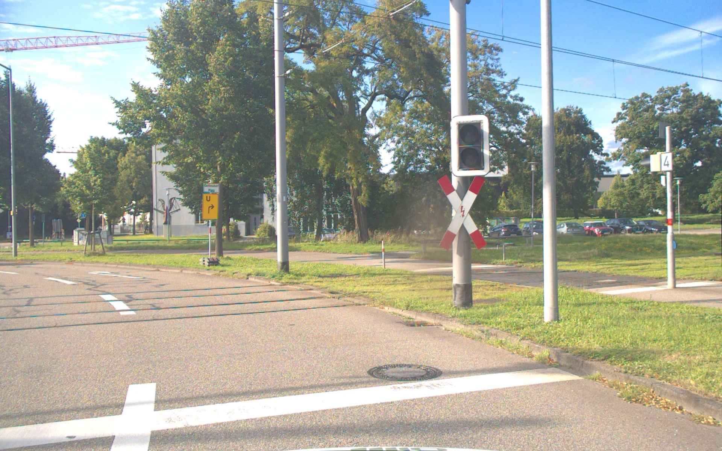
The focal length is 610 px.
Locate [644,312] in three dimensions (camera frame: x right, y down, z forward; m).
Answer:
(4.30, 1.34, 9.39)

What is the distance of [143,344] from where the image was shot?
8099mm

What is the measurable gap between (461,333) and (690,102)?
2899 inches

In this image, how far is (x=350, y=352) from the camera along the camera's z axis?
24.2ft

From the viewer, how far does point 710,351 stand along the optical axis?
6.61 meters

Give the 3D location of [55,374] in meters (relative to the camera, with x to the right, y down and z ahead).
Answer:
(-3.30, 1.54, 6.43)

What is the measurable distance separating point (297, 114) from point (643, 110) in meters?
60.3

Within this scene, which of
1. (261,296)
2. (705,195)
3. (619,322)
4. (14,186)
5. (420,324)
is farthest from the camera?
(705,195)

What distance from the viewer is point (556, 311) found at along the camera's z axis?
8803mm

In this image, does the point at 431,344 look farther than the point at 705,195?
No

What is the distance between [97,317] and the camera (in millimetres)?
10414

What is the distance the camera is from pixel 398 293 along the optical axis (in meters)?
13.2

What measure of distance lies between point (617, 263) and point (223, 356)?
17.5 metres

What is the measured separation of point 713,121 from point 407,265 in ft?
224

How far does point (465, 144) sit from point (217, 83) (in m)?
17.8

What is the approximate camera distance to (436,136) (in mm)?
36782

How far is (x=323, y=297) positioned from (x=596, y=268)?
964 cm

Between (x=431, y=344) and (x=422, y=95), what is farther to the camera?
(x=422, y=95)

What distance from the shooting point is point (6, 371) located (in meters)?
6.53

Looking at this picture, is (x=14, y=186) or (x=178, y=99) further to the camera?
(x=14, y=186)

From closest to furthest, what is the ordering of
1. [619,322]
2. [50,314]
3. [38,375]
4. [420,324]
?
[38,375] < [619,322] < [420,324] < [50,314]

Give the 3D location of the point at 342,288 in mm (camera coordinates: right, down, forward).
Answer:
(-565, 1495, 14310)

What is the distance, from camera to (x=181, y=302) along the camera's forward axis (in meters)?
12.5
